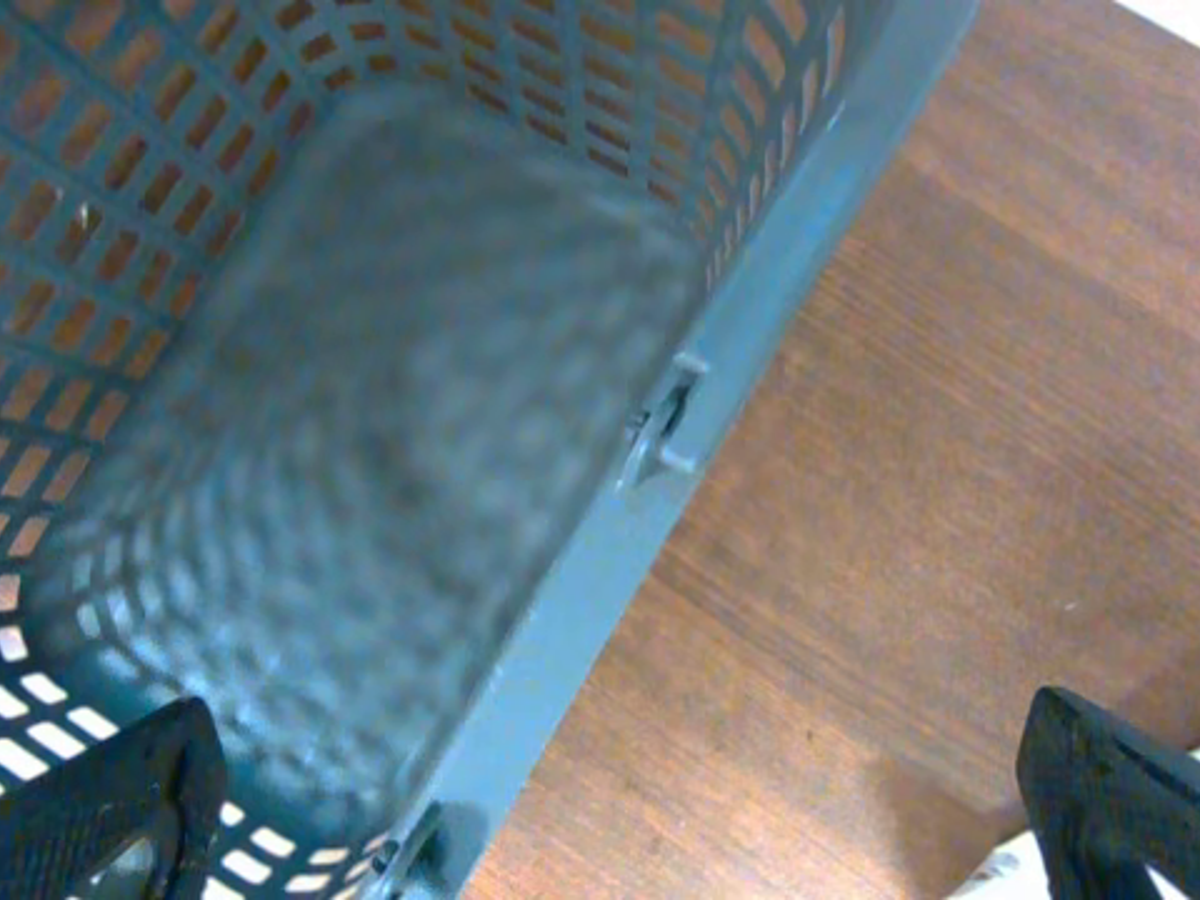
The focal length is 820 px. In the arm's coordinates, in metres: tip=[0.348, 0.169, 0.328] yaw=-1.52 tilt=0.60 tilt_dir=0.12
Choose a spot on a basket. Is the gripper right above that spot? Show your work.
Basket: at (471, 211)
Spot straight below the gripper: (655, 608)
Gap right in the image ≈ -0.097 m
Gap up in the image ≈ 0.204 m
Image right, in the arm's axes = (cos(yaw), sin(yaw)) = (cos(-1.52), sin(-1.52)) = (0.051, -0.999)
Image up, in the arm's axes = (-sin(yaw), cos(yaw)) = (0.999, 0.051)
Move = gap right * image right + gap up * image up = -0.097 * (0.051, -0.999) + 0.204 * (0.999, 0.051) = (0.199, 0.107) m
New position = tip + move = (0.348, 0.169) + (0.199, 0.107) = (0.547, 0.276) m
Distance to move = sqrt(0.199^2 + 0.107^2) = 0.226 m
Lined up (within 0.02 m)? 0.226 >= 0.02, so no
